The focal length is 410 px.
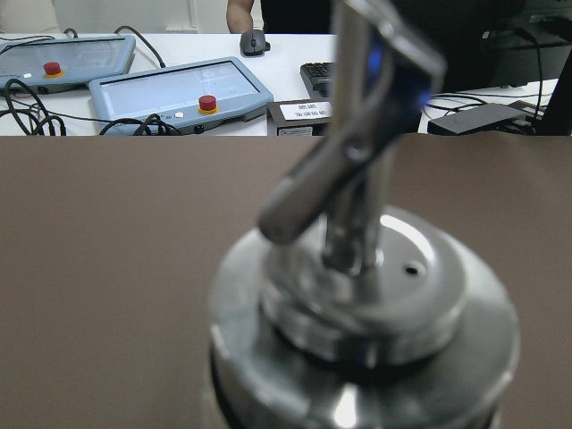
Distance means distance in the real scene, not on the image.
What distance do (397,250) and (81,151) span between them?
1.414 ft

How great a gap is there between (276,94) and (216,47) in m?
0.29

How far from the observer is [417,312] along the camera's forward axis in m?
0.12

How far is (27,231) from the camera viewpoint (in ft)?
1.21

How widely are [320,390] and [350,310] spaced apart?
2.4 centimetres

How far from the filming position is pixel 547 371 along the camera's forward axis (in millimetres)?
276

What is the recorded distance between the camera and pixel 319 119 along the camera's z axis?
607 millimetres

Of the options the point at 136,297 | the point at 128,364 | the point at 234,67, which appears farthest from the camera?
the point at 234,67

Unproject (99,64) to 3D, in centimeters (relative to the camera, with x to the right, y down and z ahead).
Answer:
(-38.0, -30.1, 83.6)

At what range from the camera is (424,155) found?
471mm

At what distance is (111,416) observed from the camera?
0.818ft

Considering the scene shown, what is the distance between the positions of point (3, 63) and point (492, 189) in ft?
3.10

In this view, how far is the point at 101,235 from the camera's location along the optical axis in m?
0.37

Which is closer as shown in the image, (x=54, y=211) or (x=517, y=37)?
(x=54, y=211)

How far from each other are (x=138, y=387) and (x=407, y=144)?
15.03 inches

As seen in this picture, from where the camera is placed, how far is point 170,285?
1.068 feet

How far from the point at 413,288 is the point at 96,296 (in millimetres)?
268

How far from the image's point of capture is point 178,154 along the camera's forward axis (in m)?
0.47

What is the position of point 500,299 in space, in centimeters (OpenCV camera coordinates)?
(7.3, 2.9, 14.0)

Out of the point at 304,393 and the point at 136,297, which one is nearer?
the point at 304,393

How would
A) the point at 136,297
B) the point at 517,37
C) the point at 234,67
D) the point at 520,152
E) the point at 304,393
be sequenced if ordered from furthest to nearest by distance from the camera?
the point at 234,67 > the point at 517,37 > the point at 520,152 > the point at 136,297 > the point at 304,393

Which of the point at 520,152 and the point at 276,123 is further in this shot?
the point at 276,123

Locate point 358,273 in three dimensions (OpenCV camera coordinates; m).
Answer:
(0.023, 0.019, 0.132)
